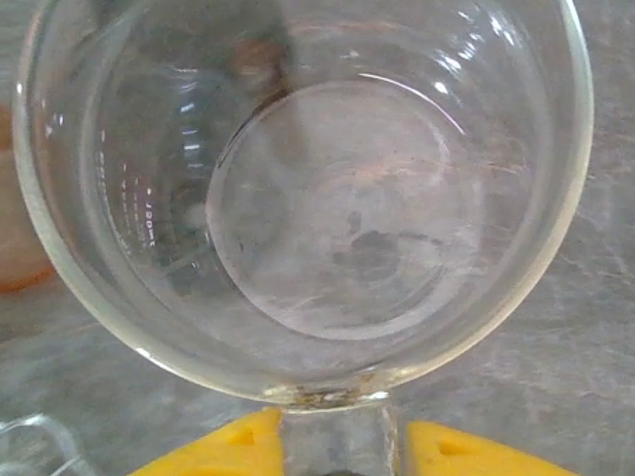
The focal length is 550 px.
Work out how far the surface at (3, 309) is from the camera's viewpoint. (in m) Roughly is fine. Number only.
0.32

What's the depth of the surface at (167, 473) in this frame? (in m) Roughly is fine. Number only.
0.07

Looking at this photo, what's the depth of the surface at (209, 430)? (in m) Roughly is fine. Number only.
0.29

